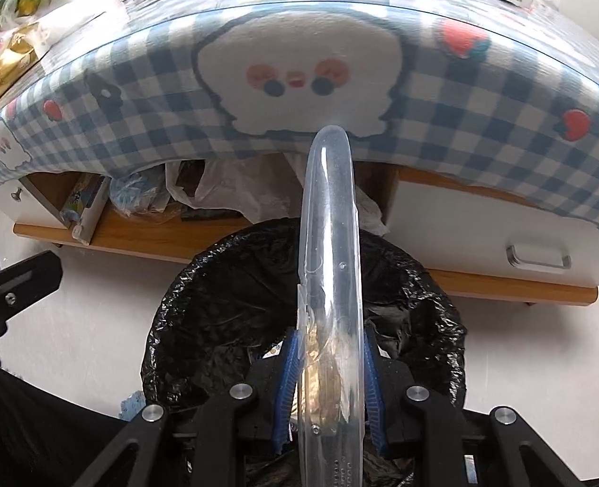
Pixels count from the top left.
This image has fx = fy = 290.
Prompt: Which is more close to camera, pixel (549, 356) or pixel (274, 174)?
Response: Pixel (274, 174) is nearer.

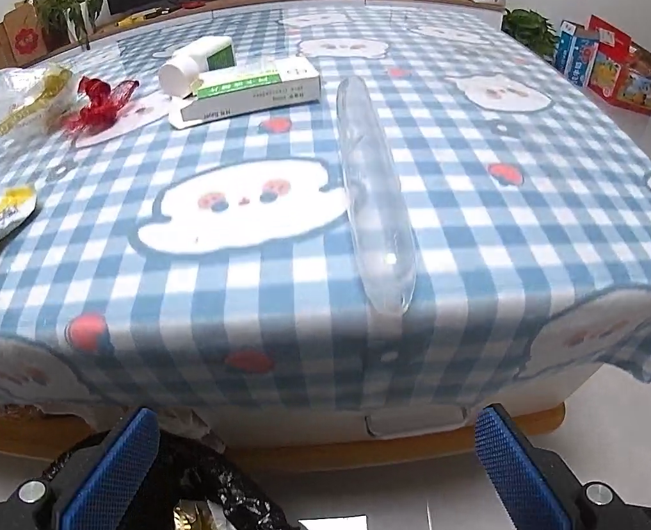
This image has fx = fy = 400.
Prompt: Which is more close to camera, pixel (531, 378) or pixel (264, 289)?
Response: Pixel (264, 289) is nearer.

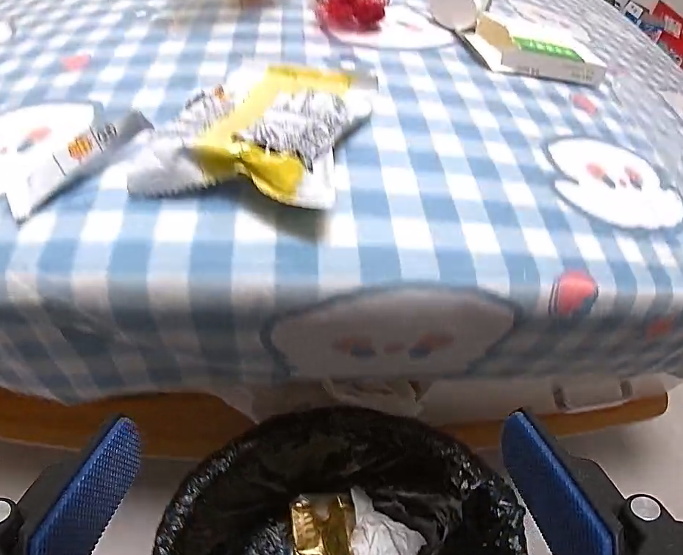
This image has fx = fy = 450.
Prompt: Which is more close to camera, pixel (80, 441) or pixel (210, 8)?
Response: Pixel (210, 8) is nearer.

